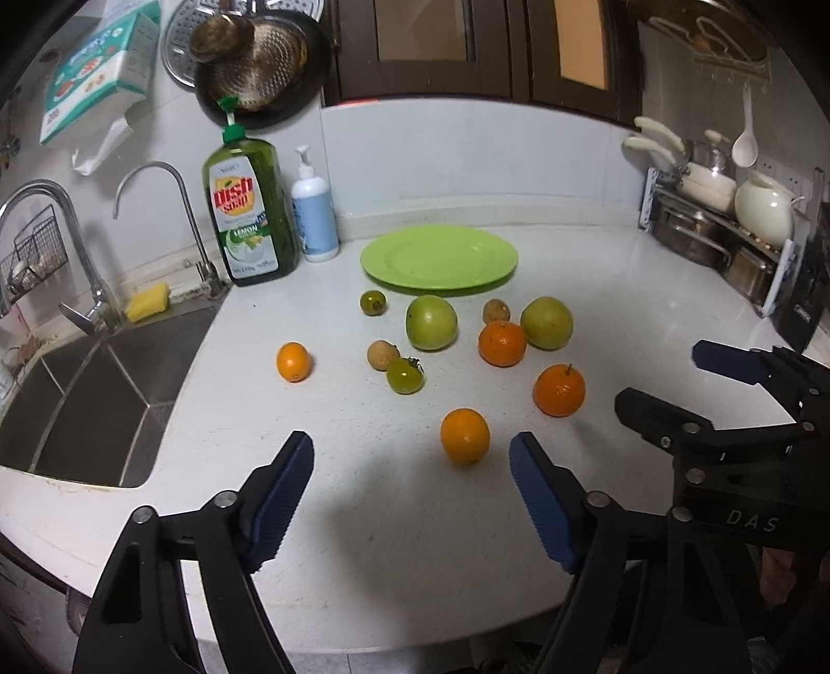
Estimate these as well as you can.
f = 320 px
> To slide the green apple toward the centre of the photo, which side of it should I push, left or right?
right
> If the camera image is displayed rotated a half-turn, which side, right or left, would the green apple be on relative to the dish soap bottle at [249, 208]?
left
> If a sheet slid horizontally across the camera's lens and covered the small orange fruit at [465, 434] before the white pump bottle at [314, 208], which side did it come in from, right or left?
right
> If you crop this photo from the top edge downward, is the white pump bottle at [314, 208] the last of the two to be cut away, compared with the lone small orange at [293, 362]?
no
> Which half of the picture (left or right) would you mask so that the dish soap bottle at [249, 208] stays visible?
right
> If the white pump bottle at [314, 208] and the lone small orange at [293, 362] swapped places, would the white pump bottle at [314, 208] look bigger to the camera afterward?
yes
